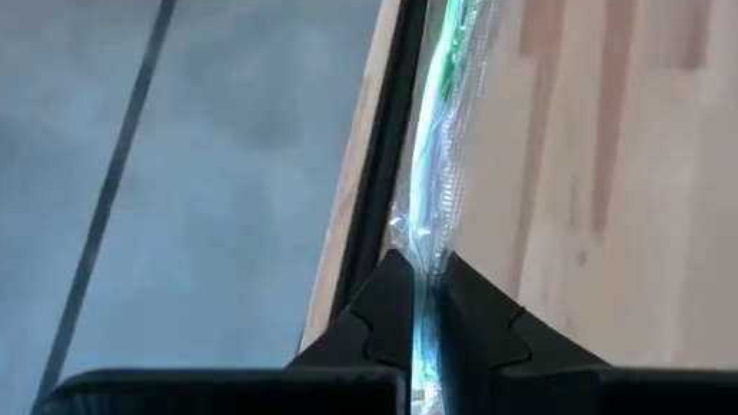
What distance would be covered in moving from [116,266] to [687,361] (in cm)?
171.7

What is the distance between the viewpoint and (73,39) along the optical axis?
1.895 metres

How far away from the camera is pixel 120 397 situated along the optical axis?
0.035 m

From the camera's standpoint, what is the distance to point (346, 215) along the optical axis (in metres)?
0.323

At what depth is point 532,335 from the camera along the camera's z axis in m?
0.066

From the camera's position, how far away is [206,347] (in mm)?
1419

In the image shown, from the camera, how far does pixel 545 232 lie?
0.288m

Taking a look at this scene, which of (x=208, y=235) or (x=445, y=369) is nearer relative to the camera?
(x=445, y=369)

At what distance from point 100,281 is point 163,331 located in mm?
338

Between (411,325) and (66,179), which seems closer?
(411,325)

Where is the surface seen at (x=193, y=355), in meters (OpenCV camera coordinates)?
(-0.536, 0.452, 1.425)

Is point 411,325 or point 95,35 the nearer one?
point 411,325

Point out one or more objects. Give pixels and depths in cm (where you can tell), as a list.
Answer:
- black frame rail [376, 169]: 32.1 cm
- clear-wrapped toothbrush [441, 126]

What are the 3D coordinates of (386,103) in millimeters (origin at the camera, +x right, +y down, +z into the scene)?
(13, -74, 327)

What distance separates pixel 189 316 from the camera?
1462mm

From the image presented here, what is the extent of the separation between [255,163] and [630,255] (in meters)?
1.347

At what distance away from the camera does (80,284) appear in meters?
1.627

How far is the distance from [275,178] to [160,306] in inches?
22.17
